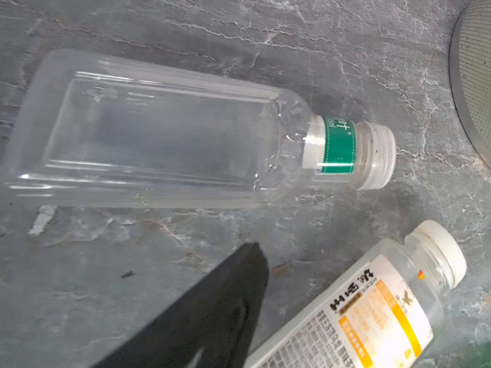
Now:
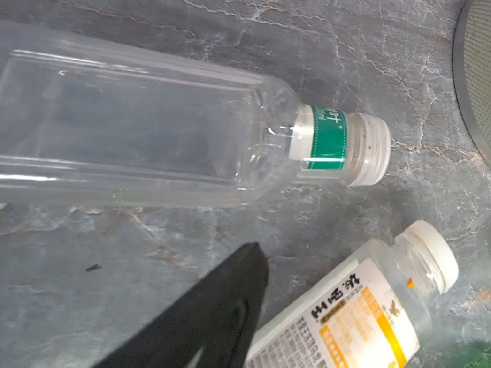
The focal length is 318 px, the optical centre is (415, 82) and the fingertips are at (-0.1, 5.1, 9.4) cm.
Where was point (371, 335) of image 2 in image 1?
[387, 322]
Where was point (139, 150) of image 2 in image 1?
[171, 157]
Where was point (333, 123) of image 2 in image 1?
[342, 130]
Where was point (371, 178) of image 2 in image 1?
[378, 182]
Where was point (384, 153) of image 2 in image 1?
[390, 158]
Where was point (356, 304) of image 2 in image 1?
[371, 295]
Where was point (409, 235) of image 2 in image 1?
[418, 233]
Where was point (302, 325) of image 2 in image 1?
[322, 317]
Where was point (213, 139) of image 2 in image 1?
[236, 147]
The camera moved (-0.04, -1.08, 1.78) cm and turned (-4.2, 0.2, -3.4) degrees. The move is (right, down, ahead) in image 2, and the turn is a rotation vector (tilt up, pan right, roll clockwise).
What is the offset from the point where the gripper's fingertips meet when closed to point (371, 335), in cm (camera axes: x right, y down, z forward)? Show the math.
In image 1: (387, 322)
Lens distortion: small
With the camera's turn undone = (387, 322) rotated by (4.2, -0.2, 3.4) degrees = (374, 285)
Parallax in y = 285 - 335 = -50 px
Pixels from centre = 285 - 82 = 203 px
Depth = (focal length · move down - pixels from centre · move ahead) / parallax = (318 · (-1.08) - 203 · 1.78) / (-50) = (-343.44 - 361.34) / (-50) = -704.78 / (-50) = 14.1 cm
Right of the camera ≈ -1.9 cm
Down from the camera ≈ 10.5 cm
Offset = (right, down, depth) - fingertips = (-1.9, 10.5, 14.1) - (-0.1, 5.1, 9.4) = (-1.8, 5.4, 4.7) cm
Between the fingers? no
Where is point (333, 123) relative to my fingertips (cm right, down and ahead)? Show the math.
In image 1: (342, 130)
Lens distortion: small
With the camera's turn undone = (342, 130) rotated by (4.2, -0.2, 3.4) degrees = (339, 102)
Parallax in y = 102 - 123 = -21 px
Pixels from centre = 102 - 82 = 20 px
Depth = (focal length · move down - pixels from centre · move ahead) / parallax = (318 · (-1.08) - 20 · 1.78) / (-21) = (-343.44 - 35.6) / (-21) = -379.04 / (-21) = 18.0 cm
Right of the camera = (x - centre x) · depth / focal length = (333 - 415) · 18.0 / 318 = -4.6 cm
Down from the camera = (y - centre y) · depth / focal length = (123 - 82) · 18.0 / 318 = 2.3 cm
Offset = (right, down, depth) - fingertips = (-4.6, 2.3, 18.0) - (-0.1, 5.1, 9.4) = (-4.5, -2.8, 8.6) cm
Between the fingers? no
